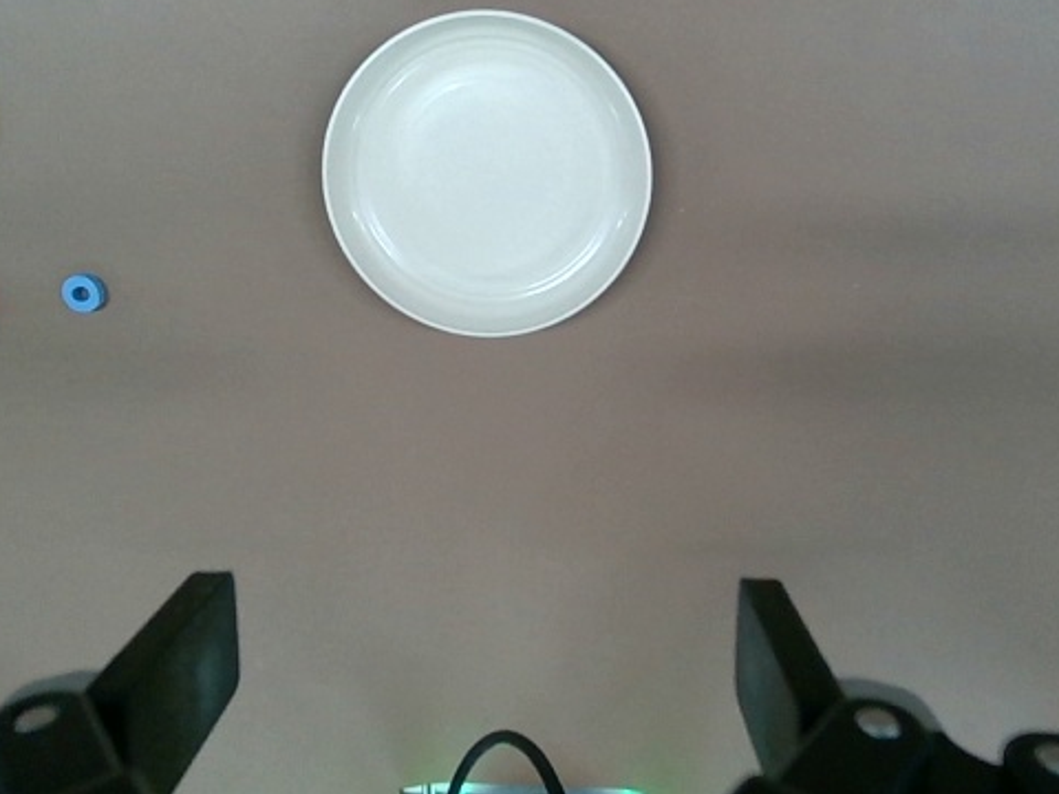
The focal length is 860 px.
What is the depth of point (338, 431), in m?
0.59
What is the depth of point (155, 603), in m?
0.63
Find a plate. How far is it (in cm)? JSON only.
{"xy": [488, 162], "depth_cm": 53.4}
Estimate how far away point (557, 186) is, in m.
0.54
